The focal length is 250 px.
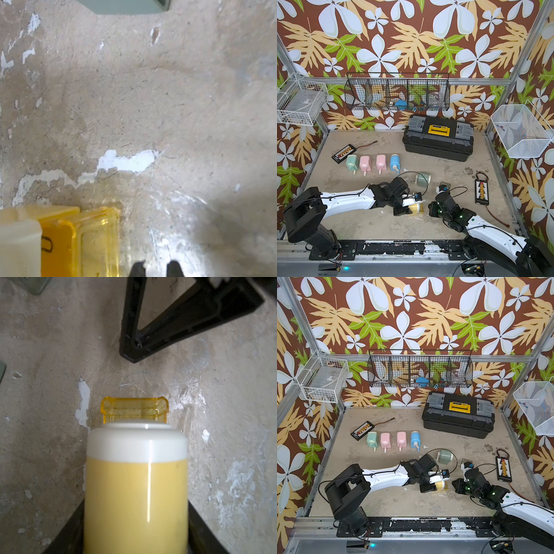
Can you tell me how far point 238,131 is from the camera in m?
0.107

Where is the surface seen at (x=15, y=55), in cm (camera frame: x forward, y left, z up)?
(20.4, 9.8, 6.3)

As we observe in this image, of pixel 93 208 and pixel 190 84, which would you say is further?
pixel 93 208

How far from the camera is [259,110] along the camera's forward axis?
0.339 feet

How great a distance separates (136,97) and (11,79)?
12.5 cm

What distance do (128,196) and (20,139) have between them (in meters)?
0.106

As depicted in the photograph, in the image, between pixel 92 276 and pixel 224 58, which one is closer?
pixel 224 58

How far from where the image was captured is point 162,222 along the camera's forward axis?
12.6 centimetres

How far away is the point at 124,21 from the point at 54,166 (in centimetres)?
9.9

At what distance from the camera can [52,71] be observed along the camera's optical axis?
179mm

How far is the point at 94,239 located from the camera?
13.8 centimetres

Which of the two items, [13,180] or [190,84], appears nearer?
[190,84]

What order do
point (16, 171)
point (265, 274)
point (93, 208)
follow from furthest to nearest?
point (16, 171) > point (93, 208) > point (265, 274)

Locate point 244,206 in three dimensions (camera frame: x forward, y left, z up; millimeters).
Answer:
(104, -46, -28)

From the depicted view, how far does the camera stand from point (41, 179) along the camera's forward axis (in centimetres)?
17.8

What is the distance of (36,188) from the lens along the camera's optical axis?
0.594 ft

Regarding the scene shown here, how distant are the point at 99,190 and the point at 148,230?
0.038m

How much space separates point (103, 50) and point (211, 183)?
99 millimetres

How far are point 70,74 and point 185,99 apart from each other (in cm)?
8.6

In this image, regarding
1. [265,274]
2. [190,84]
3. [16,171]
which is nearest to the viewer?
[265,274]

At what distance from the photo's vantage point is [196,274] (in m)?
0.115

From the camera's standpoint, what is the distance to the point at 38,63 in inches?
7.41

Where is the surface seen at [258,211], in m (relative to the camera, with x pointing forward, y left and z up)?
(0.102, -0.051, -0.029)
